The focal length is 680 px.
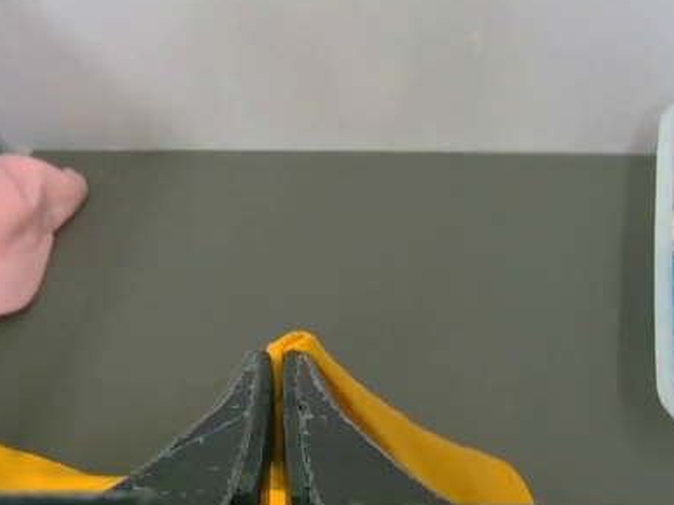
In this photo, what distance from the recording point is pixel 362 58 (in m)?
0.772

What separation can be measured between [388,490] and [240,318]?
0.706 meters

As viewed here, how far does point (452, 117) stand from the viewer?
81.3 cm

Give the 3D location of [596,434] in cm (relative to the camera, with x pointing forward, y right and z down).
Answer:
(60.5, 22.7, 16.0)

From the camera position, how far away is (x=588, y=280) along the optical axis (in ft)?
2.299

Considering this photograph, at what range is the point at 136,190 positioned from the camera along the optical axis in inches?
37.33

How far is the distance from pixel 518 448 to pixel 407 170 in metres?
0.371

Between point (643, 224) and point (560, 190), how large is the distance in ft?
0.315

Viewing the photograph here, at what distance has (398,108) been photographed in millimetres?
820

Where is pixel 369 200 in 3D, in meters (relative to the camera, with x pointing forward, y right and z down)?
(0.835, 0.038, -0.063)

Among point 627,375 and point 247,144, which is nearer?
point 627,375

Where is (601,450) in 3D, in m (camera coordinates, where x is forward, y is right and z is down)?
(0.597, 0.229, 0.172)

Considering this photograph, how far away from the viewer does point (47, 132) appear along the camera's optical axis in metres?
1.023

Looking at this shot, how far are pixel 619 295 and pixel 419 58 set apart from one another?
1.065 ft

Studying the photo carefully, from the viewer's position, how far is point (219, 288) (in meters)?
0.805

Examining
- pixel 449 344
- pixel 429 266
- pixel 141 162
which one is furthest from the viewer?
pixel 141 162

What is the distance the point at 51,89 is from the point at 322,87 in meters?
0.402

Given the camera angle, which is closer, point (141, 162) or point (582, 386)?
point (582, 386)

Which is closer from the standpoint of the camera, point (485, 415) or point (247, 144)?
point (485, 415)

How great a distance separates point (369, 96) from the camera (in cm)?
81.4

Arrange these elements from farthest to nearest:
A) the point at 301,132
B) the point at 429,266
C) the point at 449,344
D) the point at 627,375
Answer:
the point at 301,132 > the point at 429,266 > the point at 449,344 > the point at 627,375

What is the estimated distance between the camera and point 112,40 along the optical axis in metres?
0.838

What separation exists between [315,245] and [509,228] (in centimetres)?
22.2
